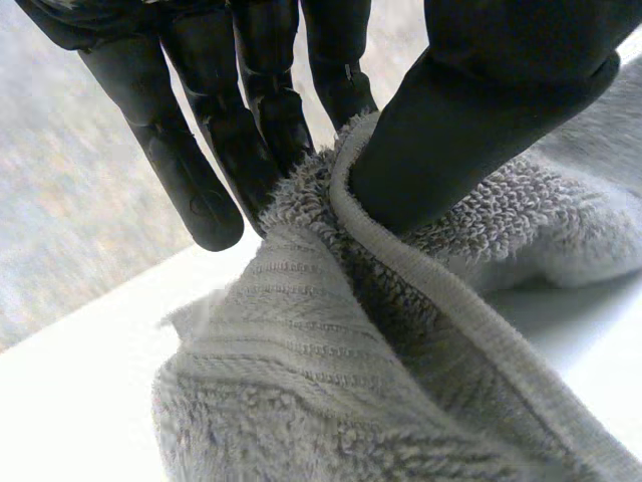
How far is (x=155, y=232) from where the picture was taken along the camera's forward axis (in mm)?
606

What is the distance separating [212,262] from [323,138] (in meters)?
0.294

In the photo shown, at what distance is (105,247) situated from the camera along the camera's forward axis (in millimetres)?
582

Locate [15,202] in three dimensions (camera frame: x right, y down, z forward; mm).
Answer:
(-415, -57, 529)

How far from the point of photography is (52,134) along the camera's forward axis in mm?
532

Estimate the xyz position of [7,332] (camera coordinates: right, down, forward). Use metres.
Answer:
(-0.444, 0.125, 0.552)

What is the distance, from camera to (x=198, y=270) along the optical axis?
1.823ft

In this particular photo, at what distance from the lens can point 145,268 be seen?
1.996ft

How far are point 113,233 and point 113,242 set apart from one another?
0.045 ft

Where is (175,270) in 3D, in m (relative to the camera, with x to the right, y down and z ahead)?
(-0.216, 0.039, 0.579)

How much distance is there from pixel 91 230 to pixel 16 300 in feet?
0.455

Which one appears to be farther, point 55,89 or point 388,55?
point 388,55

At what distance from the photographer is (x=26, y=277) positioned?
549 mm

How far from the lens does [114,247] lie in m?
0.587

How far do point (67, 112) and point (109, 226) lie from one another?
16.4 centimetres

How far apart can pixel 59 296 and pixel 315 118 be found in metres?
0.485

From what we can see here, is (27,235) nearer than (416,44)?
Yes

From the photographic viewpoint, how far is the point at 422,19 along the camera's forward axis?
728mm

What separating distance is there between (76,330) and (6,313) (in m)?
0.123

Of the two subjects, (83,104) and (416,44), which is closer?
(83,104)

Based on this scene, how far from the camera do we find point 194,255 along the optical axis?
601 mm
